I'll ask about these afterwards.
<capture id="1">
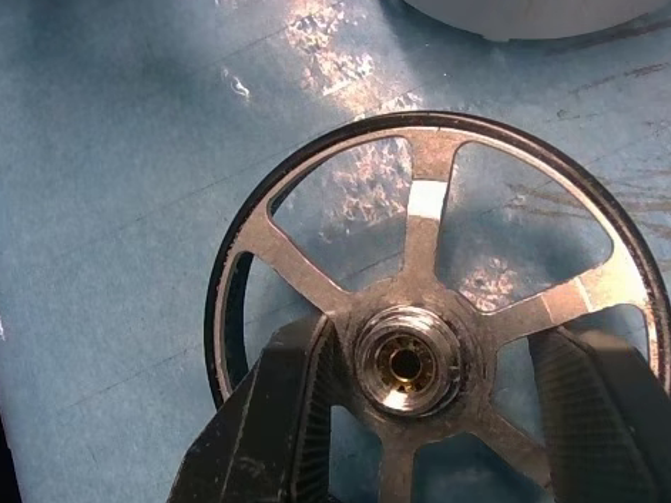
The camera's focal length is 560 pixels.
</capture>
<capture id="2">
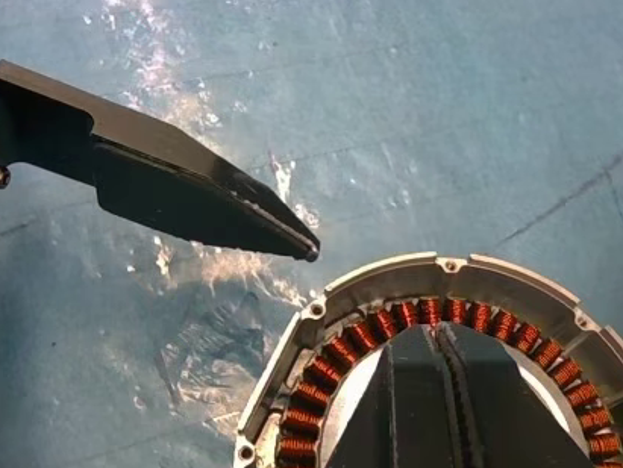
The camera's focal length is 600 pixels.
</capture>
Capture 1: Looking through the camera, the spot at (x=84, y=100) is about 16 cm away.
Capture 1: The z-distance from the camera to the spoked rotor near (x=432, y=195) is 9 cm.
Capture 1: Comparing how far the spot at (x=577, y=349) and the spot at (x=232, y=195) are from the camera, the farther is the spot at (x=232, y=195).
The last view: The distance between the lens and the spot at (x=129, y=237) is 18 cm.
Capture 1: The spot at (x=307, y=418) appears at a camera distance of 7 cm.
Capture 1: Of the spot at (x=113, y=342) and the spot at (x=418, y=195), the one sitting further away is the spot at (x=113, y=342).
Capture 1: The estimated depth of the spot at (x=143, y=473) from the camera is 13 cm.
